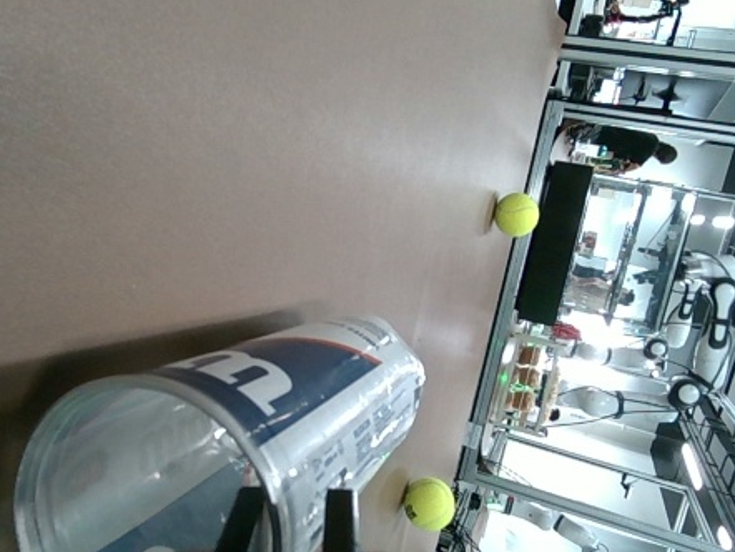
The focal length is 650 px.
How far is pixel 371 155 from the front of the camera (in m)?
0.39

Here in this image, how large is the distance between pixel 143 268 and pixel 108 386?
0.05 m

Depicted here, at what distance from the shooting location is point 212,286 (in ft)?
0.81

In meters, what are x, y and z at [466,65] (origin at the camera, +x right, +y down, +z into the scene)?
(0.088, -0.188, 0.590)

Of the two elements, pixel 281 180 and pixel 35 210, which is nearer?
pixel 35 210

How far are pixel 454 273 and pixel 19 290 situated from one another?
67.4 cm

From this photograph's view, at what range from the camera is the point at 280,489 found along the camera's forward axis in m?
0.15

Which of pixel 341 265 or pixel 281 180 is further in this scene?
pixel 341 265

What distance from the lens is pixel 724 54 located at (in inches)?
49.96

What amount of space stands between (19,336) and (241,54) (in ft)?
0.41

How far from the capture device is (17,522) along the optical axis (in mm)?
163

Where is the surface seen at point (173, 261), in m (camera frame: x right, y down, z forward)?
(-0.066, -0.005, 0.217)

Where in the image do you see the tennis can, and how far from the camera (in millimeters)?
(233, 431), 154 millimeters

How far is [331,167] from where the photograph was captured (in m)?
0.34

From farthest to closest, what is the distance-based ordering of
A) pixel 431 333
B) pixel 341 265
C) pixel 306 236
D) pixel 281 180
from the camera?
pixel 431 333 > pixel 341 265 > pixel 306 236 > pixel 281 180

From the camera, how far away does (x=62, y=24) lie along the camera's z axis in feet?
0.50

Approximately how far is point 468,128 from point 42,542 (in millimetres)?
582

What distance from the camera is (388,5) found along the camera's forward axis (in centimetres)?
36.4
